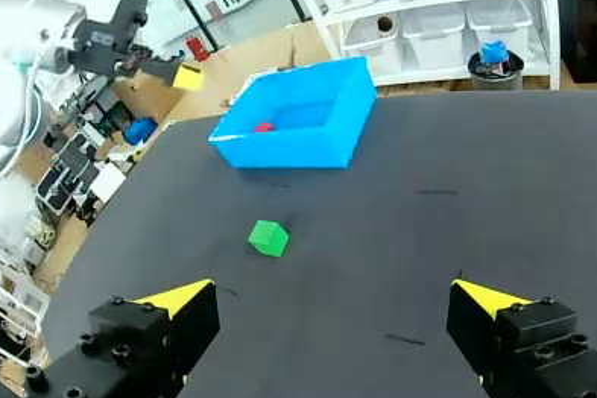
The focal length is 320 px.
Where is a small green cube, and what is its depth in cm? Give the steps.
Location: (268, 236)
Edge pixels: (252, 230), (286, 247)
Apparent size = √((286 - 252)² + (247 - 230)²) = 38 px
Actual size ≈ 4.4 cm
Distance from the camera = focal length · actual size / apparent size = 320 · 4.4 / 38 = 37.1 cm
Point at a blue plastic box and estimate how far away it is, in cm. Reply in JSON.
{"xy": [315, 107], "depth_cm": 54.4}
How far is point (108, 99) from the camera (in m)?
3.074
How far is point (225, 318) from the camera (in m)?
0.323
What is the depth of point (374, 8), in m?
1.315
